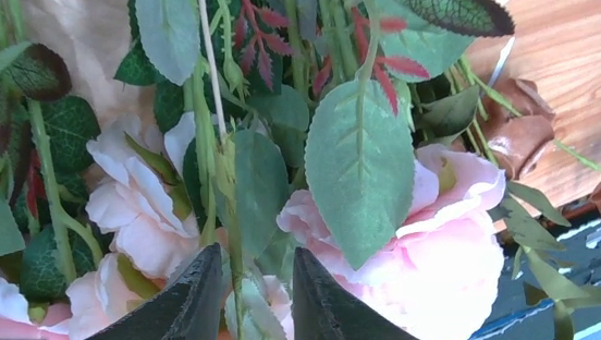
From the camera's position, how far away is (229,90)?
166 mm

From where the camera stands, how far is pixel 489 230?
14.8 cm

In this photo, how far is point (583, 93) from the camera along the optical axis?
0.28m

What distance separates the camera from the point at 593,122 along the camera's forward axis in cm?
29.2

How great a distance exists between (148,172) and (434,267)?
0.10 metres

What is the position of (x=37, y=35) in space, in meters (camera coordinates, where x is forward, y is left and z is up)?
(0.161, 0.093, 0.048)

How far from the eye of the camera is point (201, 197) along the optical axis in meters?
0.16

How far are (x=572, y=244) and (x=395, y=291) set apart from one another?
0.26 metres

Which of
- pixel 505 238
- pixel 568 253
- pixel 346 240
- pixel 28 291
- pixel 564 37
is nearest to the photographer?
pixel 346 240

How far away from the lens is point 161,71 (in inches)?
5.45

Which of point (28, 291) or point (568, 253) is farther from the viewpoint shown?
point (568, 253)

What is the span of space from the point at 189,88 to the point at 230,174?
0.115 ft

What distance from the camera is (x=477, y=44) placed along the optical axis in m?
0.24

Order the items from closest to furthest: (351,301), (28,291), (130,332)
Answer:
(130,332)
(351,301)
(28,291)

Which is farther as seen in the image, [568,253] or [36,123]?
[568,253]

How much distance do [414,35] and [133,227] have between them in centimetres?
10.8

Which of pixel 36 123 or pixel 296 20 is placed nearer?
pixel 36 123

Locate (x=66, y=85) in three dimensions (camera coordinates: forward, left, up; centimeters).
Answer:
(15.7, 8.0, 2.9)

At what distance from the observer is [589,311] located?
38.7cm

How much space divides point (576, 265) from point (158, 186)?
1.066 feet

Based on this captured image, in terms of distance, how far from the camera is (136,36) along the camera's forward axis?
14.1 cm

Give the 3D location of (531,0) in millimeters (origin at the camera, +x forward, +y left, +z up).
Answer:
(236, -109, 80)
